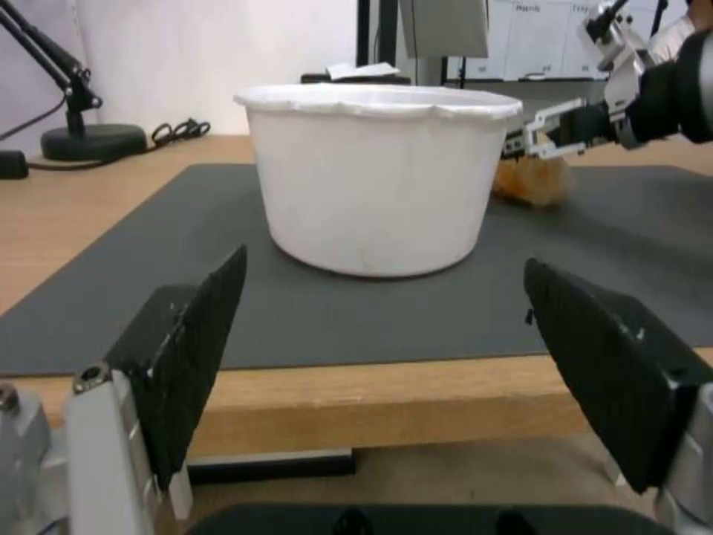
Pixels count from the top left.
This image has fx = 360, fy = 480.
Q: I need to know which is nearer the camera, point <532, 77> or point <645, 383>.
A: Point <645, 383>.
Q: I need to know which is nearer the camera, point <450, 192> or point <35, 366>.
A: Point <35, 366>.
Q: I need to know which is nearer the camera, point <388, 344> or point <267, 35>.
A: Point <388, 344>.
